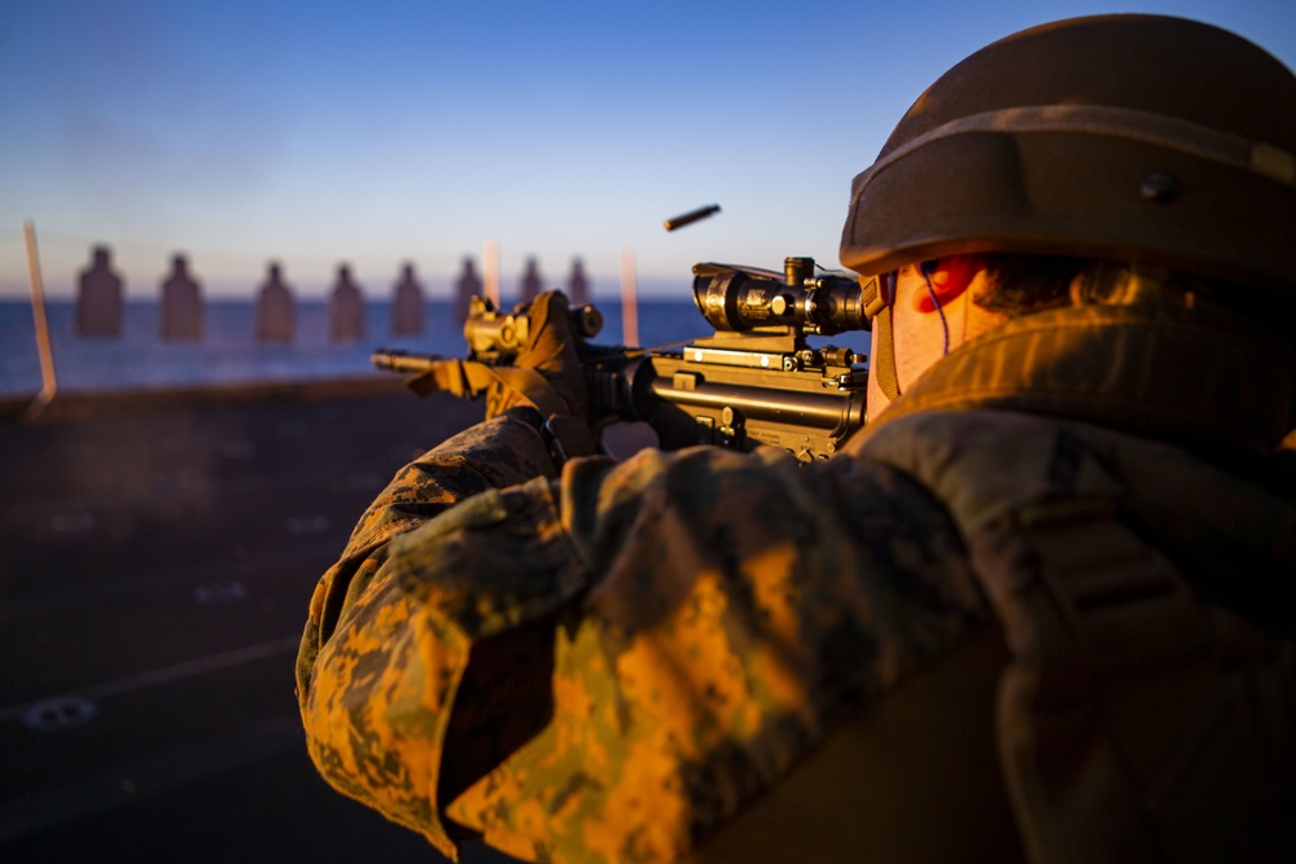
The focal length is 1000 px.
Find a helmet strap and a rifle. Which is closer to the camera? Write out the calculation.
Helmet strap: pixel (881, 330), depth ≈ 61.9 cm
Rifle: pixel (700, 371), depth ≈ 94.3 cm
Comparison: 61.9 < 94.3
Answer: helmet strap
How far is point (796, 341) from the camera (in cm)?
85.3
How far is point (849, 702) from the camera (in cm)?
41.6
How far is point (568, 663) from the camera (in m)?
0.454
